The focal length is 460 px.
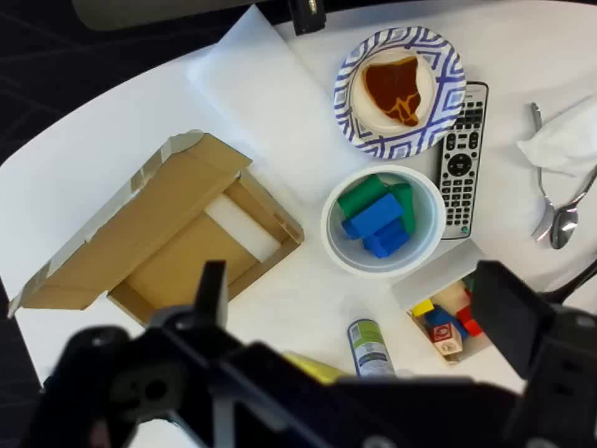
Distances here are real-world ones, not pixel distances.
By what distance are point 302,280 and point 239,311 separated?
10.9 centimetres

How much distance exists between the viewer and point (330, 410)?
0.254 ft

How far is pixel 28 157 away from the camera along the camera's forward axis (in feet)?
1.95

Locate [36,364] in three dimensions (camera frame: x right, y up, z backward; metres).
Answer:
(-0.430, -0.232, -0.718)

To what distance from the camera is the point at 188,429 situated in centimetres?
10.9

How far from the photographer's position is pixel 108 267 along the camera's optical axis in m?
0.56

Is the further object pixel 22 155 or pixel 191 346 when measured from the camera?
pixel 22 155

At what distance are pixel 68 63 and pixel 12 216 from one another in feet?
2.65

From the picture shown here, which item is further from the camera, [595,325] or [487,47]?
[487,47]

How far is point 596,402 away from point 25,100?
1.53 meters

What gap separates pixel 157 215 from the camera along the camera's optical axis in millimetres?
527

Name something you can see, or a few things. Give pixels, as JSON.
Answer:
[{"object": "faint clear cap", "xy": [355, 307]}]

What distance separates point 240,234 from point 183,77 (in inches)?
8.75

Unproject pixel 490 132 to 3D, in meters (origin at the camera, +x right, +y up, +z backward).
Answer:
(0.243, 0.117, -0.604)

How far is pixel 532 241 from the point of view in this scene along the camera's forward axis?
67.1 centimetres

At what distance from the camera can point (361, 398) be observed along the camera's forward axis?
0.293ft

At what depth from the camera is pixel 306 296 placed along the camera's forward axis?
2.266ft

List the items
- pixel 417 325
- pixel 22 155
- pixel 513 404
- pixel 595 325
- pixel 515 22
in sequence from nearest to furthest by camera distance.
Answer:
pixel 513 404, pixel 595 325, pixel 515 22, pixel 22 155, pixel 417 325
